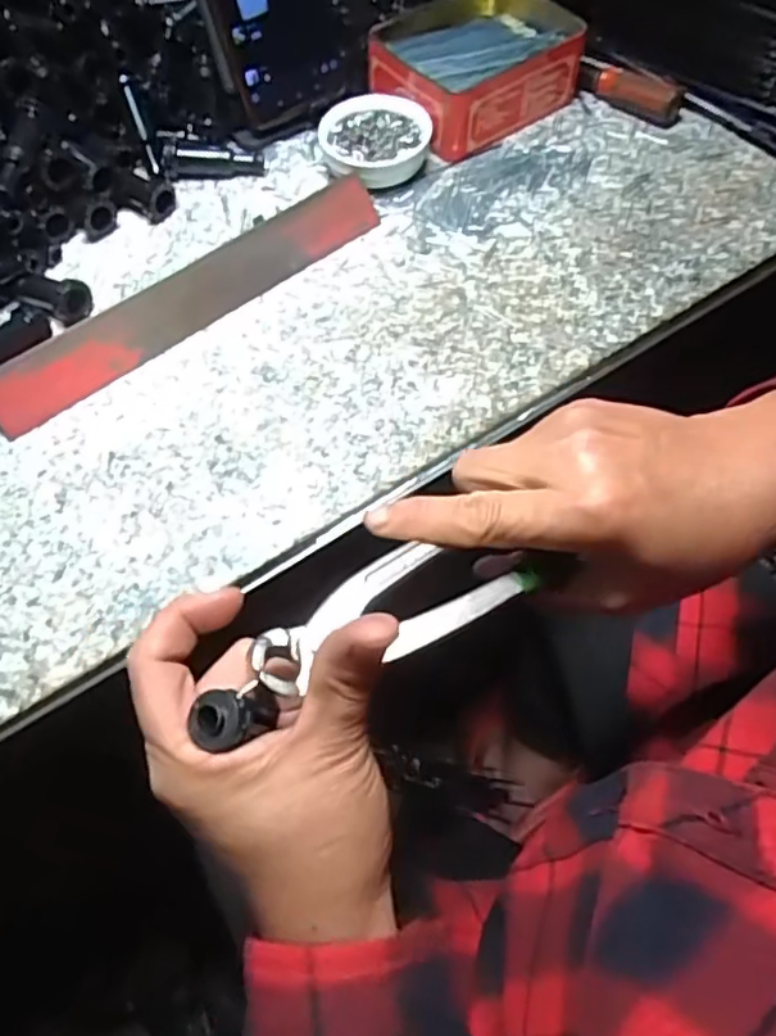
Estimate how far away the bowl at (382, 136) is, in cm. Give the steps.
Edge pixels: (316, 141), (431, 141)
Actual size ≈ 7.6 cm
Size in pixels = 431 - 316 = 115 px
Focal length ≈ 740 px
Depth = focal length * actual size / size in pixels = 740 * 7.6 / 115 = 48.9 cm
